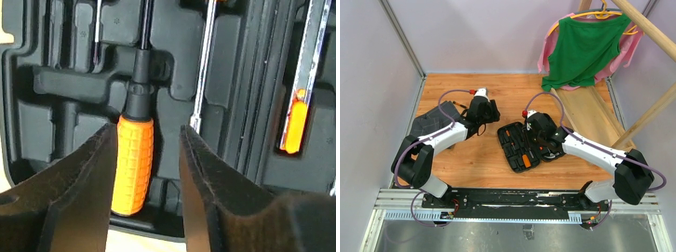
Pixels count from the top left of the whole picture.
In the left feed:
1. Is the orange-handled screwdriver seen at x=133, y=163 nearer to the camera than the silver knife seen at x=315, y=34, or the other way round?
The silver knife is closer.
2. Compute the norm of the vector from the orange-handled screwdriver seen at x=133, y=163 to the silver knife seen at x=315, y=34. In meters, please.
It comes to 0.124 meters.
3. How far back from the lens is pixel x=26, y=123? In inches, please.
Maybe 9.0 inches.
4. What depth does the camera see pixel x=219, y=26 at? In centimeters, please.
That's 19.2 centimeters.
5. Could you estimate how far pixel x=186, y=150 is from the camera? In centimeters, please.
Looks like 11.6 centimeters.
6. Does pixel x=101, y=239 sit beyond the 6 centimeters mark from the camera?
Yes
